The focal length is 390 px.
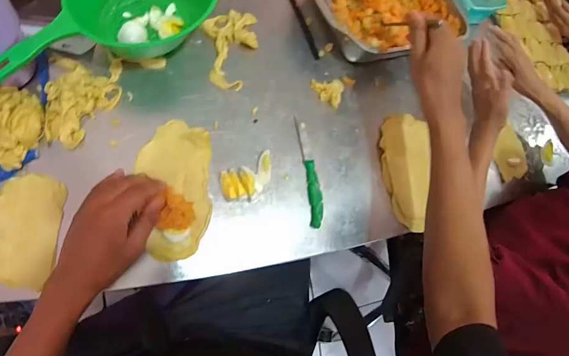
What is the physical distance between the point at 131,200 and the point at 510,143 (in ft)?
2.153

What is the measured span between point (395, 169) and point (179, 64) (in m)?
0.340

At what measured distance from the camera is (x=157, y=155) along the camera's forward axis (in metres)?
0.468

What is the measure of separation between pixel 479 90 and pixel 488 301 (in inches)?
12.96

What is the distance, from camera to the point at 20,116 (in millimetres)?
396

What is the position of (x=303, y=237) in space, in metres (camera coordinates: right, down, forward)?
(0.026, 0.077, 0.502)

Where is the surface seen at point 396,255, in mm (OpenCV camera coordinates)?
(233, 154, 756)

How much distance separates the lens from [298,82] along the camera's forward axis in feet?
1.816

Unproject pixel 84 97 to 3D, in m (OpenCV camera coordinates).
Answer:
(-0.254, -0.106, 0.442)

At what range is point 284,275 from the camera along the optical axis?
2.115 feet

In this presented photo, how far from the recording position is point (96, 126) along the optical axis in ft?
1.497

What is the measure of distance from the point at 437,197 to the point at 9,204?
51.1cm

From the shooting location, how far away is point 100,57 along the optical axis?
0.477 m

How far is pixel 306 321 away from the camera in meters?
0.577

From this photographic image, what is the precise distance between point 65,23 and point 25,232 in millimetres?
264

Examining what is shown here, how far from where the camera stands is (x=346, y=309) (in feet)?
1.772

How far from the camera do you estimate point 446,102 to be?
1.334 feet
